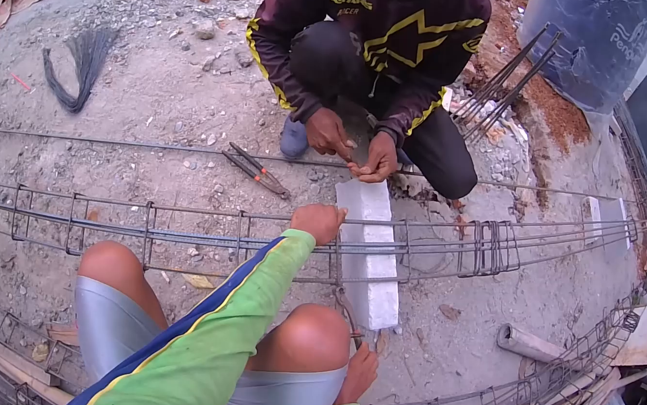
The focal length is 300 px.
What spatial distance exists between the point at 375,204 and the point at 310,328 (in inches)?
14.65

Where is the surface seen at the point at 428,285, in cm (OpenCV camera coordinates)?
(33.5, 26.0, 86.6)

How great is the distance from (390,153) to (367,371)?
1.490 ft

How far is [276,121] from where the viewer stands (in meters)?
0.878

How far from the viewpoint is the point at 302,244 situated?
49.2cm

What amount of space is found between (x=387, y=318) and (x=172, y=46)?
3.596 ft

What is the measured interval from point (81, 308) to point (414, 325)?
2.749ft

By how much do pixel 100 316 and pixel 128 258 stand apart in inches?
4.03

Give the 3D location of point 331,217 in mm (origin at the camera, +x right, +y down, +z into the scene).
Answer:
(15, 29, 594)

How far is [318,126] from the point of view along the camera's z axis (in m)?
0.622

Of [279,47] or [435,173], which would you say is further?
[435,173]

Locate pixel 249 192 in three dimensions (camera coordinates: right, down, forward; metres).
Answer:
(-0.204, -0.028, 0.805)

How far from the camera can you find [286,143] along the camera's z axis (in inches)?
34.18

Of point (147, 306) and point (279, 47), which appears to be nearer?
point (147, 306)

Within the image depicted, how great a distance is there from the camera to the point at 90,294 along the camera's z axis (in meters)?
0.310

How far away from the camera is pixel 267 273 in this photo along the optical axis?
38.7 centimetres

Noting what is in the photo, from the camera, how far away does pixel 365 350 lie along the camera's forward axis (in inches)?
22.06

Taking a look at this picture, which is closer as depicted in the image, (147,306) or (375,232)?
(147,306)

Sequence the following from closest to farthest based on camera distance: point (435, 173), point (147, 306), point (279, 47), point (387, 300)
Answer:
1. point (147, 306)
2. point (279, 47)
3. point (387, 300)
4. point (435, 173)

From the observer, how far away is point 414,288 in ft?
2.783

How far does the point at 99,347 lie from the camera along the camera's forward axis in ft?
1.018

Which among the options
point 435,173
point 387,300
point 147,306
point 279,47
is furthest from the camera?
point 435,173

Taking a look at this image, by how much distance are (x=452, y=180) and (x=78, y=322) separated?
2.714 ft
